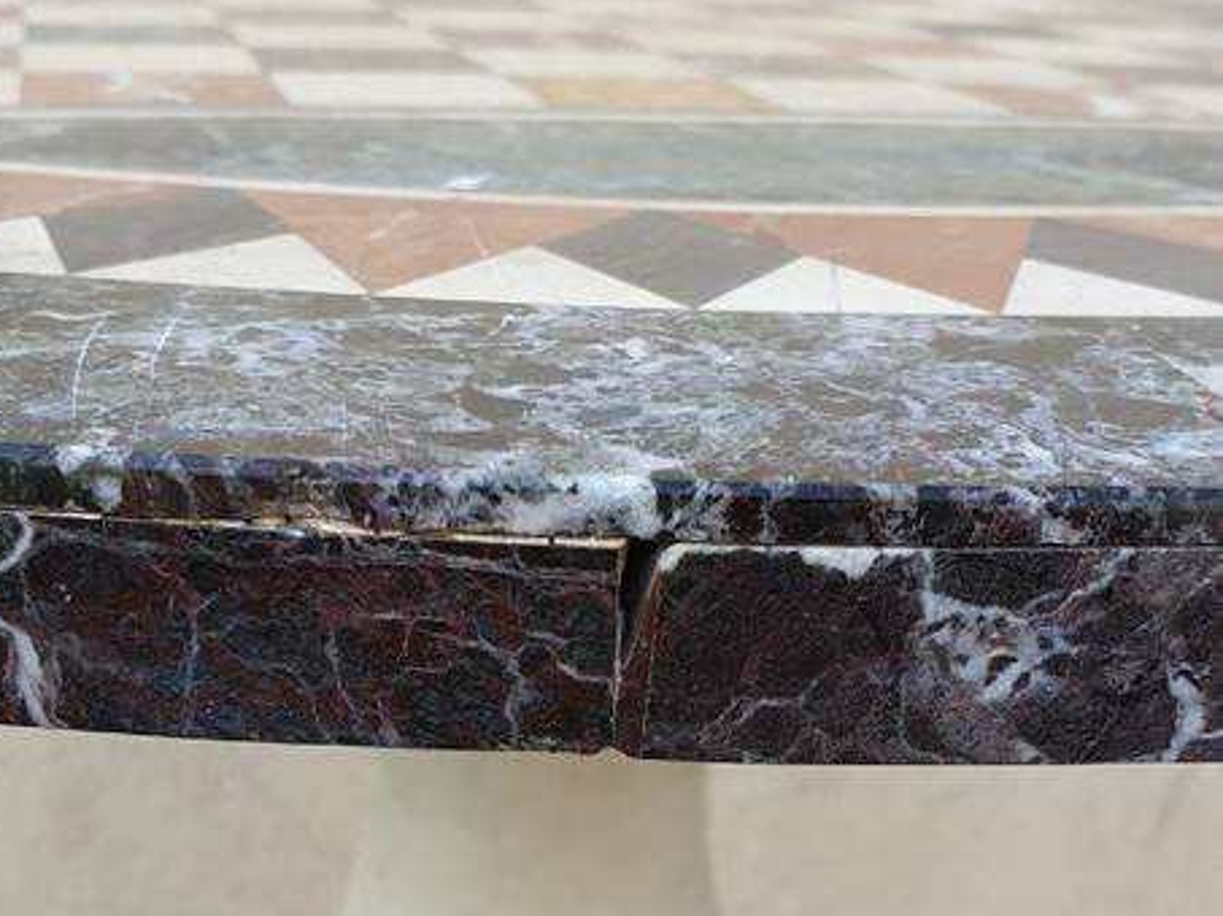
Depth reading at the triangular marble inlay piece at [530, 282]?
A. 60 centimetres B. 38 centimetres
A.
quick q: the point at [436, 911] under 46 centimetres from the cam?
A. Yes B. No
B.
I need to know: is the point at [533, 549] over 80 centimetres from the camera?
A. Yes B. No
B.
